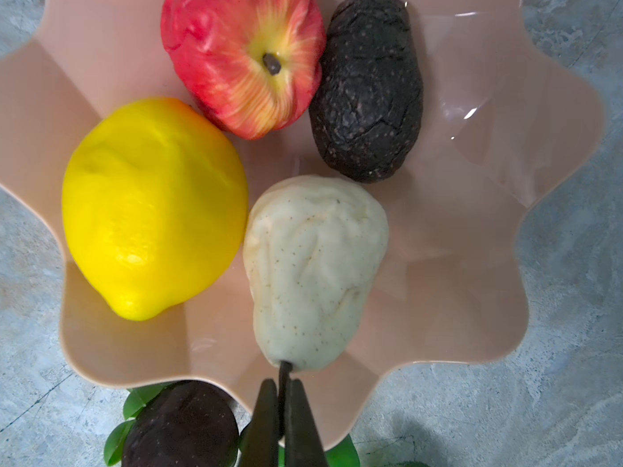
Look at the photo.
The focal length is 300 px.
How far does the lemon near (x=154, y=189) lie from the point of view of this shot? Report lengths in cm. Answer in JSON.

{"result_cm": 10.1}

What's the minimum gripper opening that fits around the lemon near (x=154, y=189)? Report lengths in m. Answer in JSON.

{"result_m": 0.070}

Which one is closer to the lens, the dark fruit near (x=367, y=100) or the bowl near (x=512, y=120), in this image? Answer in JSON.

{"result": "dark fruit"}

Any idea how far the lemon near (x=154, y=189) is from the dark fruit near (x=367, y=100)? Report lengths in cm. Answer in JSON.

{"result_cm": 9.3}

